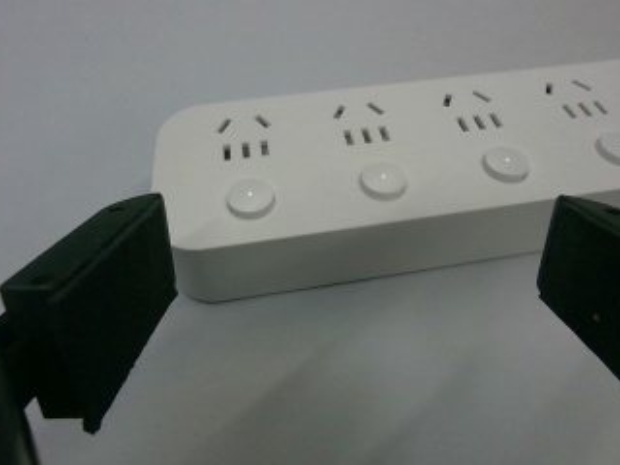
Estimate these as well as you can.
Check: the strip seen at [442, 163] nearer than 8.3 centimetres to camera? (Y/N)
Answer: N.
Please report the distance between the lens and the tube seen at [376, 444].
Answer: Can't see any tube.
